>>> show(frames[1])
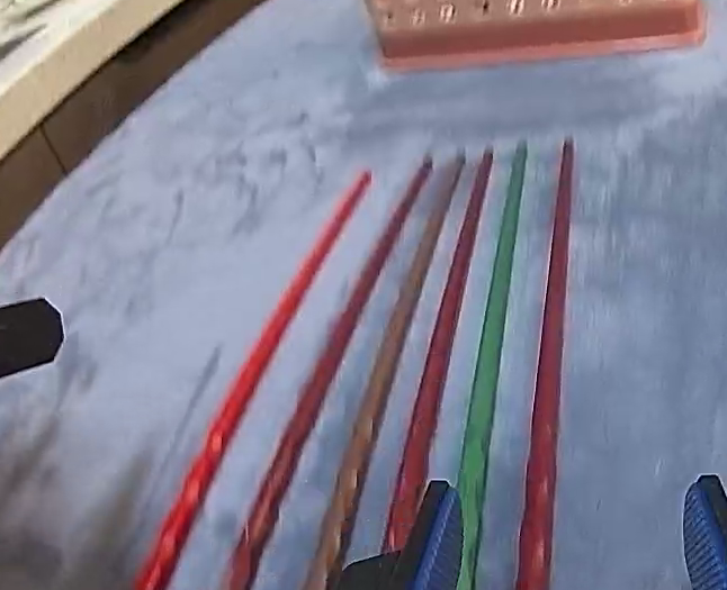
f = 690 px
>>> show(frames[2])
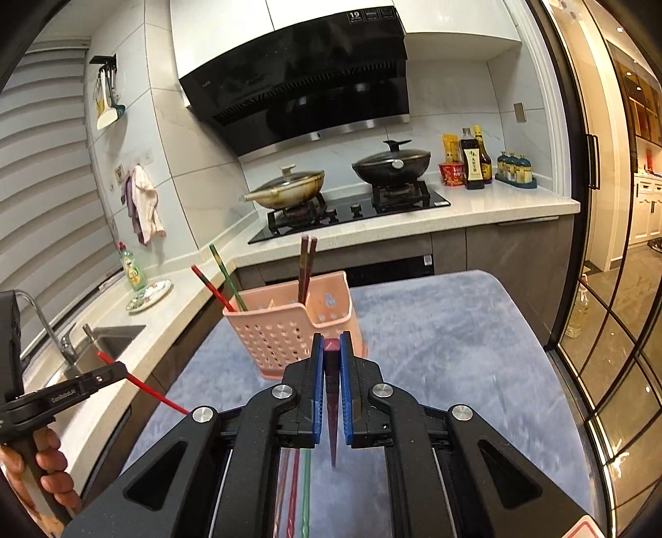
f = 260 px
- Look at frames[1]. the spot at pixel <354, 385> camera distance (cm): 22.3
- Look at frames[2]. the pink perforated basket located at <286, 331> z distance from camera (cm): 34.3
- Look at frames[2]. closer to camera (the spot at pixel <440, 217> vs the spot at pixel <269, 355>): spot at pixel <269, 355>
